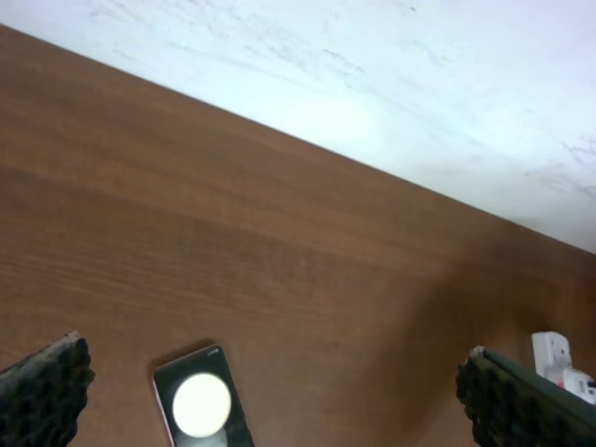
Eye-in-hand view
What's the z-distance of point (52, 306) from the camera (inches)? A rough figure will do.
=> 14 inches
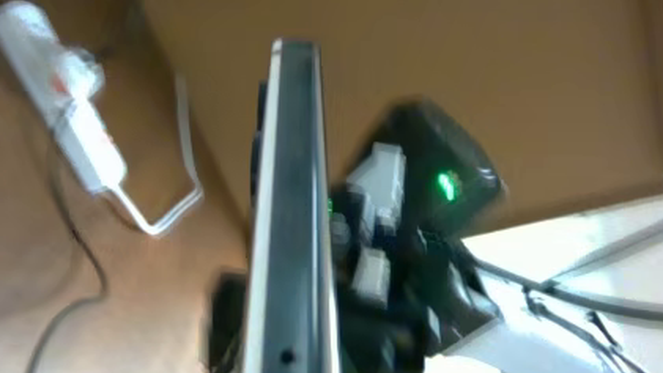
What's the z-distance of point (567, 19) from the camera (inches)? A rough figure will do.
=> 33 inches
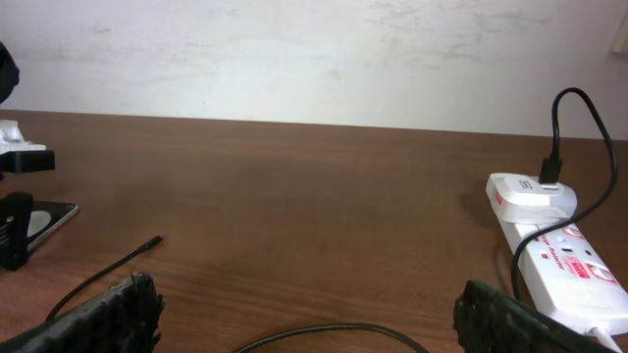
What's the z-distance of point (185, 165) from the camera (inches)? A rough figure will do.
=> 20 inches
